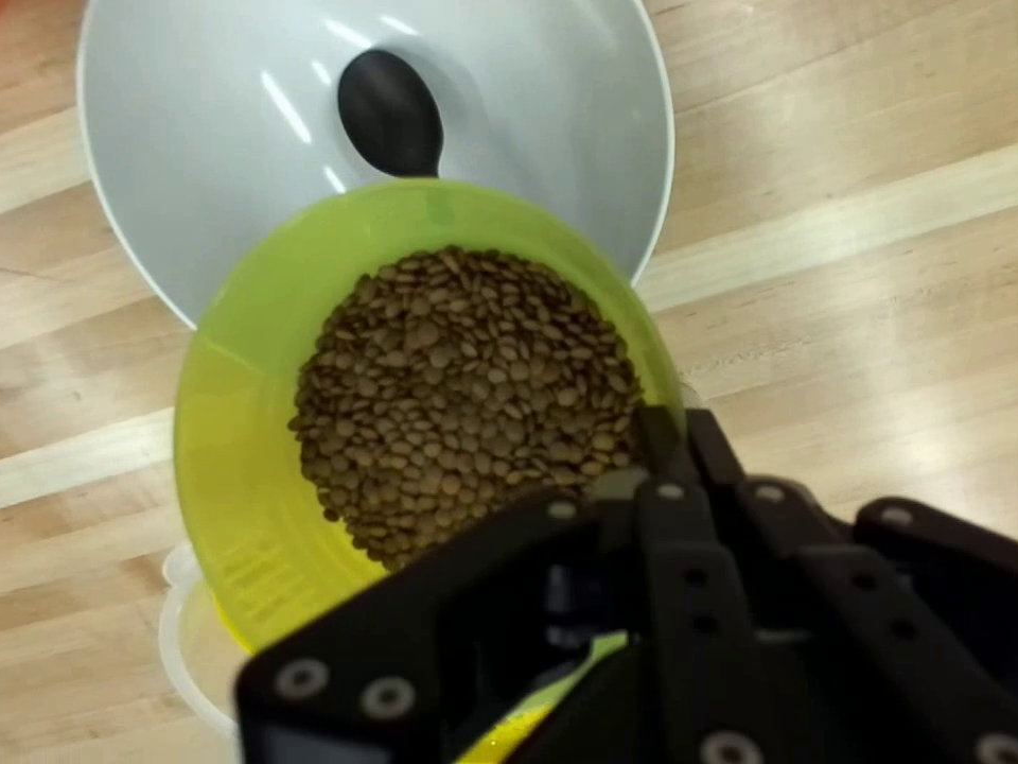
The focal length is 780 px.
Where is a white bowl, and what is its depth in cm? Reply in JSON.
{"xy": [200, 138], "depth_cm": 26.2}
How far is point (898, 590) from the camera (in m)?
0.096
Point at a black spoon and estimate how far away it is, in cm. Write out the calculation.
Pixel: (390, 113)
Opposite edges: (348, 136), (434, 100)
Size in pixels = √((434 − 348)² + (136 − 100)²) = 93 px
Real size ≈ 3.5 cm
Distance from the camera = focal length × real size / size in pixels = 780 × 3.5 / 93 = 29.4 cm
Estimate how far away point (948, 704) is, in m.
0.075
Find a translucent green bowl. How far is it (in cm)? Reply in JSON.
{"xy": [228, 424], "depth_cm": 19.8}
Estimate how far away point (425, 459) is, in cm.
20.7
